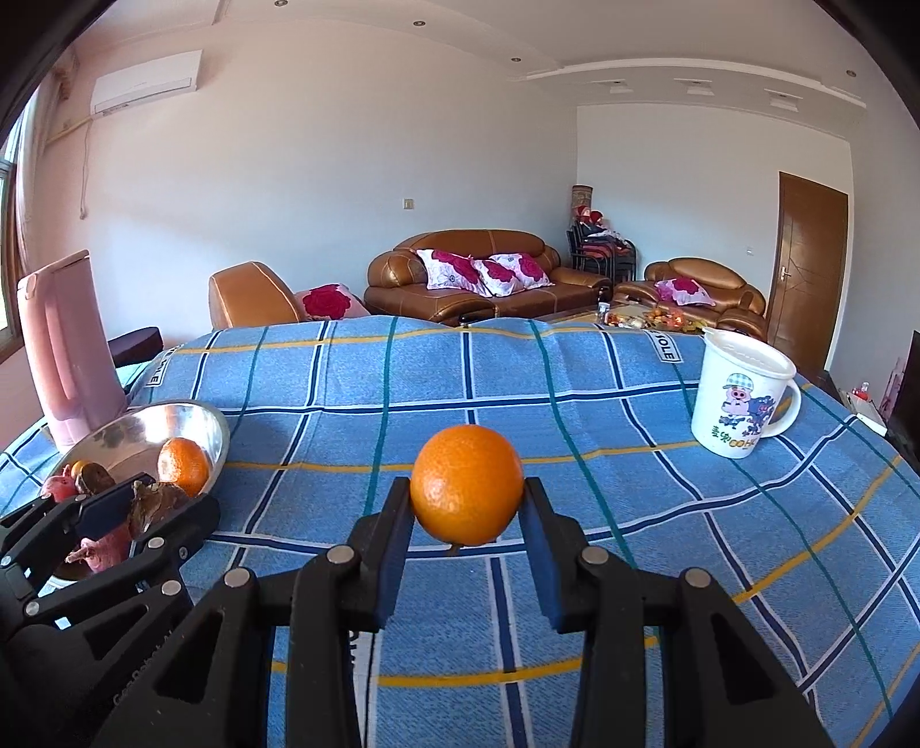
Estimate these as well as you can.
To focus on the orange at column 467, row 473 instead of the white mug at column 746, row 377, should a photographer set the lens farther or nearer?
nearer
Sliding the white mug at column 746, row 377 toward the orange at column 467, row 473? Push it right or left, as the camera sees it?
left
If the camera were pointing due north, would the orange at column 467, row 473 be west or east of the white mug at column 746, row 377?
west
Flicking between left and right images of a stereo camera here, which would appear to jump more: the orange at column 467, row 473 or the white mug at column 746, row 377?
the orange
